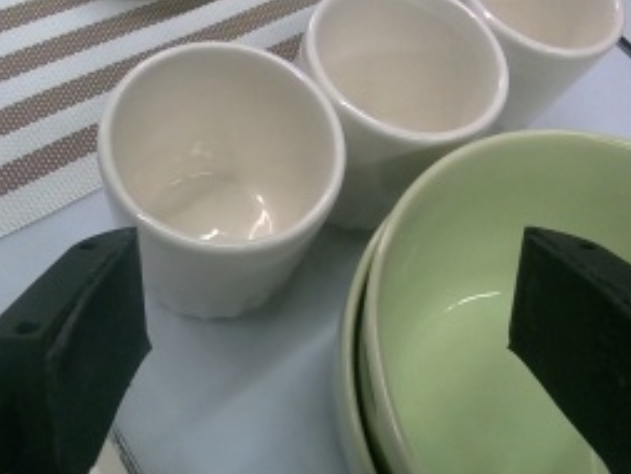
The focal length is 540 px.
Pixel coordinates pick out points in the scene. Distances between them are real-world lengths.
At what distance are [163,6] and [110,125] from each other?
12.8cm

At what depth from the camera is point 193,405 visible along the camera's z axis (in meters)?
0.171

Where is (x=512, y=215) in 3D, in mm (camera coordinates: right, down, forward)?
(57, -6, 163)

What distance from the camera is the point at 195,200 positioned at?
0.191 metres

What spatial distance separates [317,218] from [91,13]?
0.158 meters

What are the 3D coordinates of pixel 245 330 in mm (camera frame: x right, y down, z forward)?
(-24, 32, 185)

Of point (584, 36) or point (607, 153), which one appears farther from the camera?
point (584, 36)

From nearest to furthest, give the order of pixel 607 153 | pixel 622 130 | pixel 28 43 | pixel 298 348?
pixel 607 153 < pixel 298 348 < pixel 28 43 < pixel 622 130

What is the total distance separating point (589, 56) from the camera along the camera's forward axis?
179mm

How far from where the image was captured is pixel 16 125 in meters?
0.193

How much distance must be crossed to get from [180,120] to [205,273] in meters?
0.052

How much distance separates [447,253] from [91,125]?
139mm

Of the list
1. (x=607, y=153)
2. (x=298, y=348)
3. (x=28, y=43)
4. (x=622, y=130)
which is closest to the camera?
(x=607, y=153)

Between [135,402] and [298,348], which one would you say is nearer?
[135,402]

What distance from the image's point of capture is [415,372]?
167 mm

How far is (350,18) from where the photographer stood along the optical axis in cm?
17.6

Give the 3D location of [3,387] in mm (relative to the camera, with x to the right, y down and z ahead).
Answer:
(-39, 19, 64)

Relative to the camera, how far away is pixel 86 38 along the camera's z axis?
0.215 meters

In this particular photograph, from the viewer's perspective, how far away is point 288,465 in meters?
0.171

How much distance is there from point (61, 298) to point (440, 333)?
12.7 cm

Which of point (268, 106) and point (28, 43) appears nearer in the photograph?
point (268, 106)

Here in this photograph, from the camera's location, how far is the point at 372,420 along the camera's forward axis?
113mm
